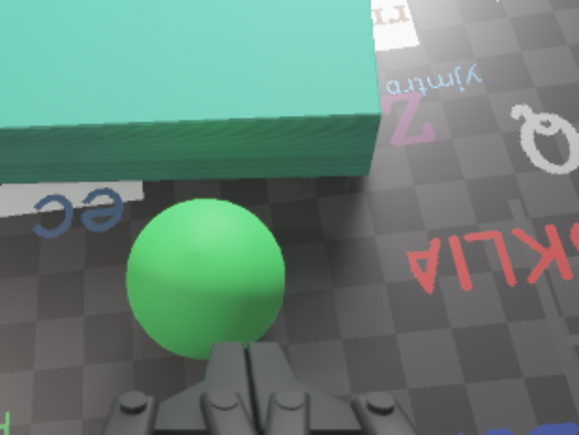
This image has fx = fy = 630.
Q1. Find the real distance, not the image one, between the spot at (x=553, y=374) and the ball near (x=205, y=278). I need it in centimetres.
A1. 13.9 centimeters

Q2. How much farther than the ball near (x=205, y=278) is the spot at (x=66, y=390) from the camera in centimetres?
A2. 4.1 centimeters

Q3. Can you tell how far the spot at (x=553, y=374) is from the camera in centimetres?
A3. 25.5 centimeters

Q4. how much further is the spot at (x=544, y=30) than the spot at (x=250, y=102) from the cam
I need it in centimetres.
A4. 7.4 centimeters

